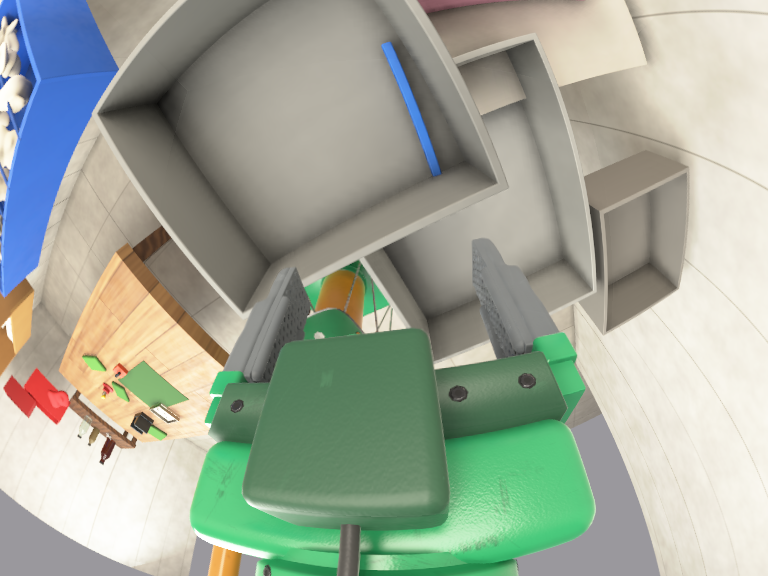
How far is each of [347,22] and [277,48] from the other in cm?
9.0

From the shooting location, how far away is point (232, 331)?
172.4 centimetres

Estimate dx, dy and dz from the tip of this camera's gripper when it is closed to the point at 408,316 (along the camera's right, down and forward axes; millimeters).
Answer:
(44, 60, 374)

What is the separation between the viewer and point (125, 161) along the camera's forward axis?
0.212 metres

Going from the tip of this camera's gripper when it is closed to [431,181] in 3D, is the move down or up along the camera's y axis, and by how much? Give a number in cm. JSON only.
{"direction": "up", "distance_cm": 12.4}

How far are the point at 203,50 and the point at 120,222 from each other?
1720 millimetres

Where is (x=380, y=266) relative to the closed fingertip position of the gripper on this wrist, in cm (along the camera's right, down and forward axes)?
(-0.7, -2.9, 34.0)

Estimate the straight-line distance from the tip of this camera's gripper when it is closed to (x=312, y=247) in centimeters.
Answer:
24.1

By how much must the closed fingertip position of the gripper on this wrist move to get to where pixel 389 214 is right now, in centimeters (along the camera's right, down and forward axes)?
(0.5, -7.5, 16.2)

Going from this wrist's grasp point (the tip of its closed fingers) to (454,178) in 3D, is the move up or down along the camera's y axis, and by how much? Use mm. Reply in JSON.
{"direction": "up", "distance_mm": 117}

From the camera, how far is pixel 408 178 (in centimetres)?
35.9

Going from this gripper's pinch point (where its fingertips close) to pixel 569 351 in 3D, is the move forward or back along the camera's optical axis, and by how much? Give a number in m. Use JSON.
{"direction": "back", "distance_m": 0.082}

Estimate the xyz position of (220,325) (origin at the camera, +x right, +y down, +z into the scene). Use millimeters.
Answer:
(-1074, 246, 1696)

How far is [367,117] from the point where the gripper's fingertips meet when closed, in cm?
25.4

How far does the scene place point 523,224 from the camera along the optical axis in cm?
54.0

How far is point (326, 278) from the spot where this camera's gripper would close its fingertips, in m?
0.949

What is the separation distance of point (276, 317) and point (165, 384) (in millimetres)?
1242

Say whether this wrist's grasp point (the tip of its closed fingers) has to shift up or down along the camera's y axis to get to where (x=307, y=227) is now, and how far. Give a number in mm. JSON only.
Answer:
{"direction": "up", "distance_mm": 78}

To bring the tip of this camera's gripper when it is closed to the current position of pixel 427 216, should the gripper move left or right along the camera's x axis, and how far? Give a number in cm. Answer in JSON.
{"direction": "right", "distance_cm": 4.0}

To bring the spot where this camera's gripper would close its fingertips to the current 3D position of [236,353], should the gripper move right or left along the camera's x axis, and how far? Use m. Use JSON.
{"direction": "left", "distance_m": 0.060}
